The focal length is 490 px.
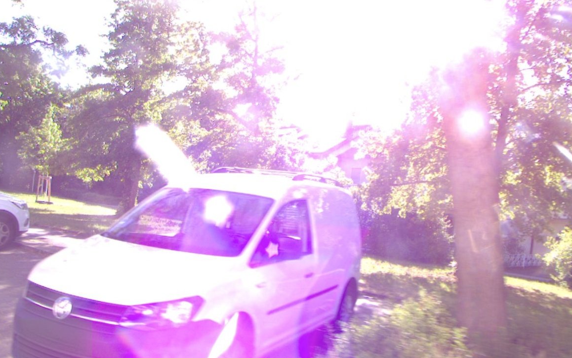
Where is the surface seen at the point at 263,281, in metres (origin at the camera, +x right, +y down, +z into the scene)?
(-0.18, 0.79, 3.87)

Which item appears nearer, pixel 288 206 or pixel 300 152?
pixel 288 206

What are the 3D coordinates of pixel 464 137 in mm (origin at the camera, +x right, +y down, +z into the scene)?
(1539, -340, 4288)

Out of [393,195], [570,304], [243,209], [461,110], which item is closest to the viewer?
[461,110]

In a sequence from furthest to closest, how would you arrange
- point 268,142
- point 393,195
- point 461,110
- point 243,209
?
point 268,142, point 393,195, point 243,209, point 461,110

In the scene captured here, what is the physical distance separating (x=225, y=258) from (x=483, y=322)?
2.36 m

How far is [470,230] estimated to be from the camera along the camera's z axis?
4.33 m

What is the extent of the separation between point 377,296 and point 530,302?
4.59m

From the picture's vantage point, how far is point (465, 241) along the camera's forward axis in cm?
436

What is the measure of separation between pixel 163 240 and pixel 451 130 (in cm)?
266

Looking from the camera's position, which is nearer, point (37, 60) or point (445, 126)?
point (445, 126)

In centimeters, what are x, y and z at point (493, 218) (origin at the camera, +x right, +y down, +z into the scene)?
(178, 33, 423)

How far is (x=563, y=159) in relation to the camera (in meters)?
12.3

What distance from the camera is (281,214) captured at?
14.5 ft

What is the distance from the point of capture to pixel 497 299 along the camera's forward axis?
4.23 meters

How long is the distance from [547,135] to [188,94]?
12253 millimetres

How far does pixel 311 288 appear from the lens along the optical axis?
478 cm

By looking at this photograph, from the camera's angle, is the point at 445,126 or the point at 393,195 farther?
the point at 393,195

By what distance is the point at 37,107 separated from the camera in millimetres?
56765

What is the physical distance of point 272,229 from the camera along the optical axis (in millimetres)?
4134

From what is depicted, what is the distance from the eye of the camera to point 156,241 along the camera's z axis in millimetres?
3997

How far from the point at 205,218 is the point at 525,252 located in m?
27.5

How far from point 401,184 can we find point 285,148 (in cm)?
520
